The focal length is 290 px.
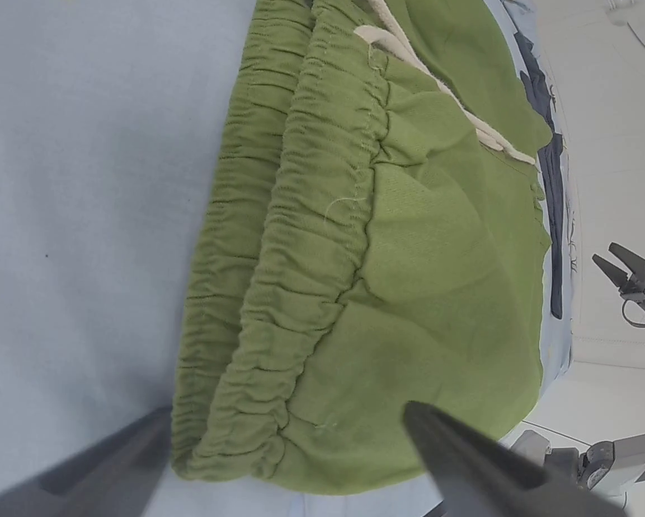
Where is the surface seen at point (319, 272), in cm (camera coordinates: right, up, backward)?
(-0.1, -0.4, -7.9)

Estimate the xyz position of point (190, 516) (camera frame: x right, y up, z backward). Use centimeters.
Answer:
(-4.3, -8.8, -7.1)

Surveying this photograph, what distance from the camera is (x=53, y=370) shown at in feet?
0.175

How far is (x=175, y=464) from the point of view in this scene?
70 millimetres

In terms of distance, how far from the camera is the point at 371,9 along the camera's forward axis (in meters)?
0.117

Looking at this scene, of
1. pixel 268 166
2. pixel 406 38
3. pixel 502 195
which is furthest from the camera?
pixel 502 195

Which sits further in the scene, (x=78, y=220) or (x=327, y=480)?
(x=327, y=480)

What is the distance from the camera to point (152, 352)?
72 millimetres

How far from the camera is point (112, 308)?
0.066m

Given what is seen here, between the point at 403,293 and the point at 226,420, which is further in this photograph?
the point at 403,293

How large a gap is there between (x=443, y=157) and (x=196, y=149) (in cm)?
9.2

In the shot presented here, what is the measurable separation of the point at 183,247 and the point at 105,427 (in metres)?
0.058

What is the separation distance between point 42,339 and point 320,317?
3.01 inches

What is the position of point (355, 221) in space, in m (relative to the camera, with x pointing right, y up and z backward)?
(0.010, 0.011, -0.084)

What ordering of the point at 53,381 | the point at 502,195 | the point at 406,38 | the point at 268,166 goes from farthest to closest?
the point at 502,195
the point at 406,38
the point at 268,166
the point at 53,381

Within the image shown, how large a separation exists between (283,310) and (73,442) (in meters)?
0.072

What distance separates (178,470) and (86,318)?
54 millimetres

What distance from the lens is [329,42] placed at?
8.6cm

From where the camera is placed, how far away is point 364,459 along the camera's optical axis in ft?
0.356

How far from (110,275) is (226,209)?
3.9 cm

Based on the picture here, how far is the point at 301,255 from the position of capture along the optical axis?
0.078 m

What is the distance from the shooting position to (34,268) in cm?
5.2

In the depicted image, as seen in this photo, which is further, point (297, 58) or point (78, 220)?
point (297, 58)
